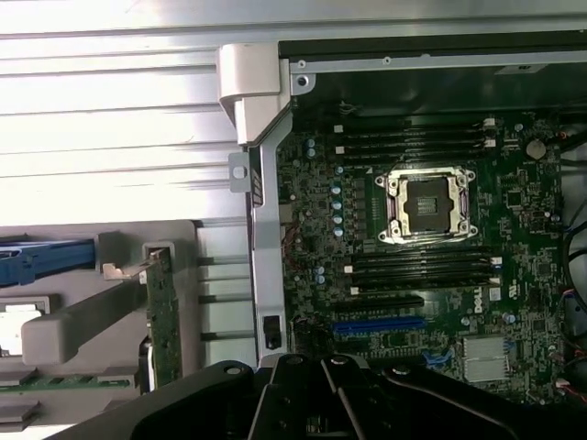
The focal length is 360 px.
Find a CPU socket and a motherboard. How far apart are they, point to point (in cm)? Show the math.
CPU socket: pixel (426, 197), depth ≈ 36.0 cm
Motherboard: pixel (420, 220), depth ≈ 36.0 cm
Offset across the image ≈ 2.4 cm
Depth offset = 36.0 - 36.0 = 0.0 cm
Distance = sqrt(offset across the image^2 + depth offset^2) = sqrt(2.4^2 + 0.0^2) = 2.4 cm
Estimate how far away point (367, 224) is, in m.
0.361
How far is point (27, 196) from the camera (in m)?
0.372
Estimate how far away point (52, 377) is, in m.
0.365
